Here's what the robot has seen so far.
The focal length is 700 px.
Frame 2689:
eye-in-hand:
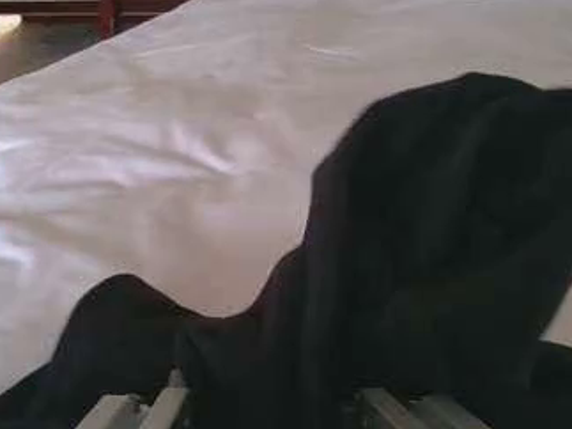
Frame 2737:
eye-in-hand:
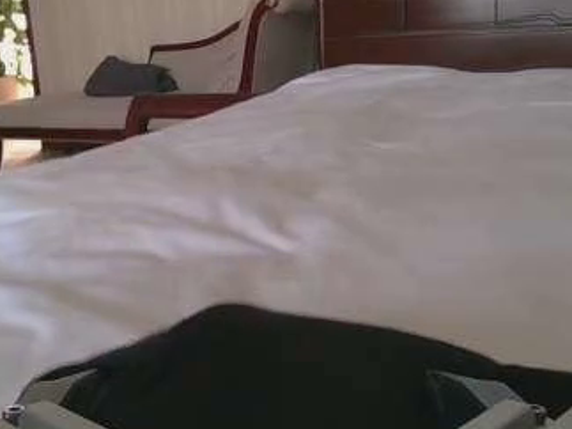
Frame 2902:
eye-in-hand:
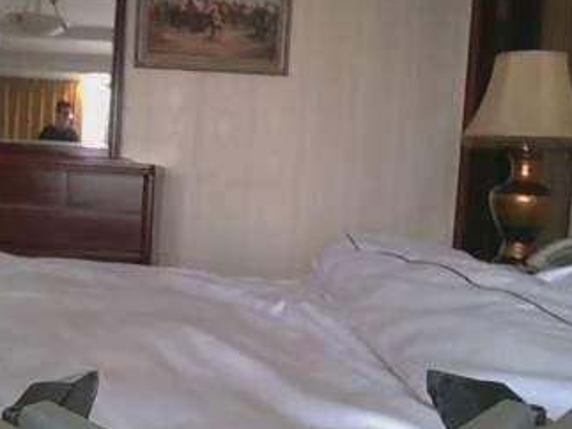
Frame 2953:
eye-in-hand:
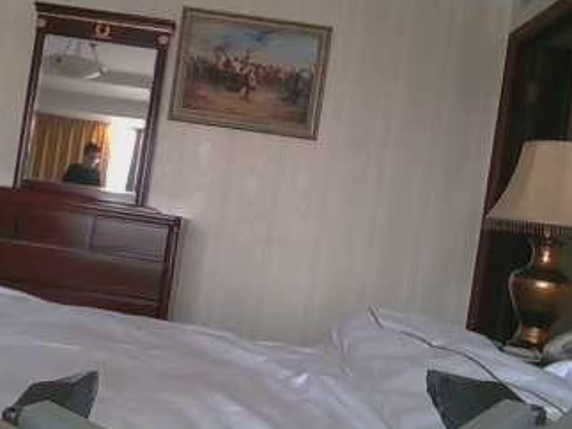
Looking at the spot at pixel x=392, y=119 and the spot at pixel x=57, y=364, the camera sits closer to the spot at pixel x=57, y=364.
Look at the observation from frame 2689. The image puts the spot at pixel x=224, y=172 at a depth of 54.4 centimetres.
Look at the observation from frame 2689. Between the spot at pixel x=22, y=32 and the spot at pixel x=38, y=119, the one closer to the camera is the spot at pixel x=38, y=119.
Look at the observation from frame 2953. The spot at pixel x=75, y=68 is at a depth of 358.1 centimetres.
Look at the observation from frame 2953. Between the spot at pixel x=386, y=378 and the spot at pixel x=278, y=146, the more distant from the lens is the spot at pixel x=278, y=146.
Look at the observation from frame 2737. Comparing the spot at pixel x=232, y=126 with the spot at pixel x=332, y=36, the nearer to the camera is the spot at pixel x=232, y=126.
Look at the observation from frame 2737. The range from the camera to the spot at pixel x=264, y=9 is 288.3 centimetres.
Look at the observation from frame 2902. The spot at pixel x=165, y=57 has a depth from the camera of 354.9 centimetres.
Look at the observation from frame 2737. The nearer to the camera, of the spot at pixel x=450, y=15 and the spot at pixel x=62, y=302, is the spot at pixel x=62, y=302.
